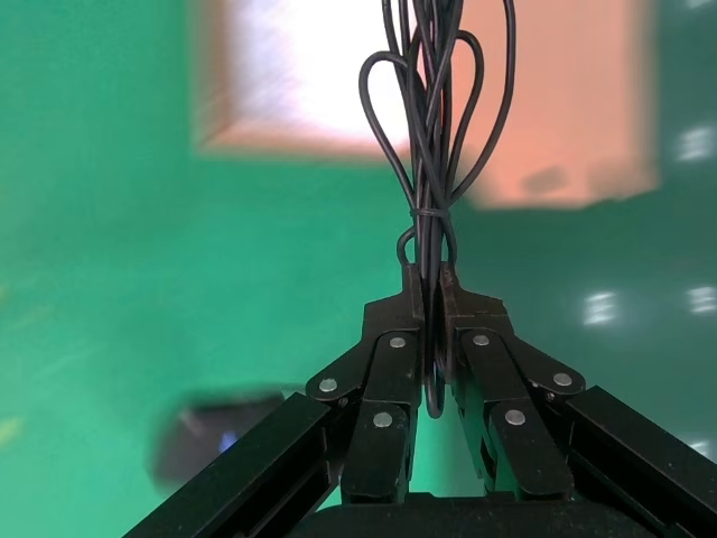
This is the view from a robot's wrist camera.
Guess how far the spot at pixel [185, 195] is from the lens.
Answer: approx. 33.5 cm
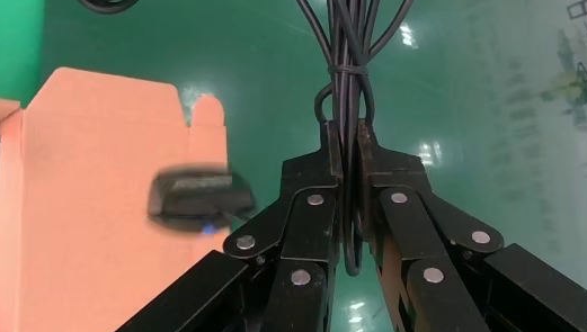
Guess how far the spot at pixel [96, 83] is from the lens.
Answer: approx. 53.8 cm
